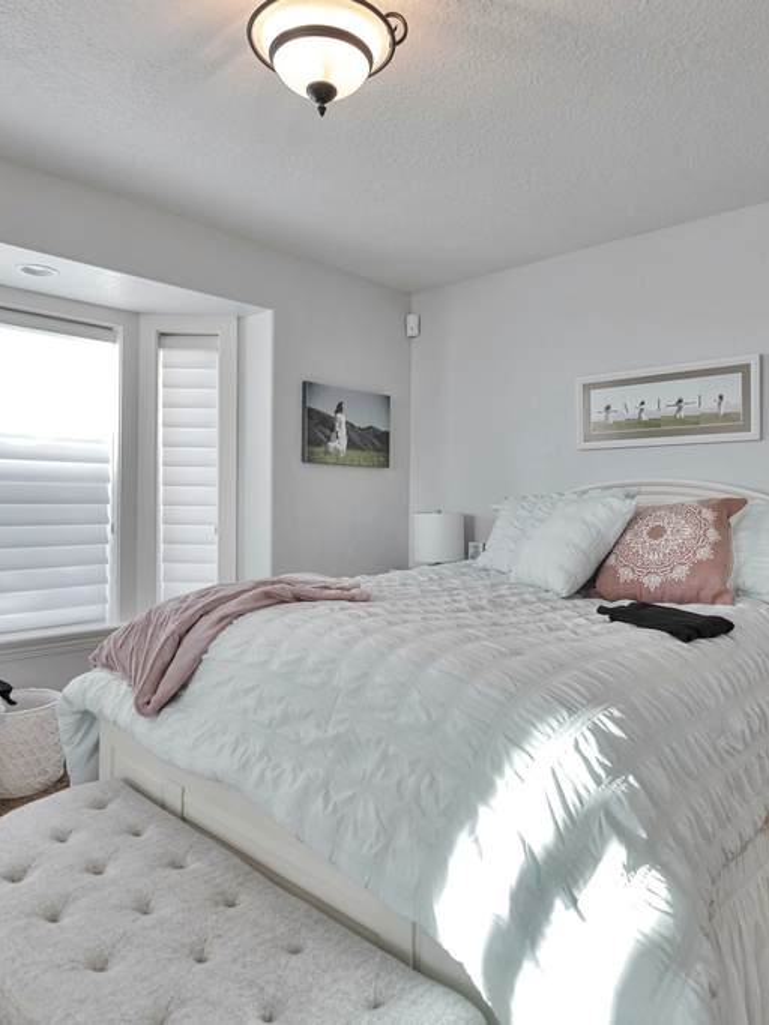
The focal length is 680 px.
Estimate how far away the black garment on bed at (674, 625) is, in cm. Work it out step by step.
Opposite edges: (597, 608), (730, 632)
True size ≈ 36.4 cm
Size in the image = √((730 − 597)² + (632 − 608)²) = 135 px
Distance from the camera = focal length × true size ÷ size in the image = 680 × 36.4 ÷ 135 = 183.3 cm
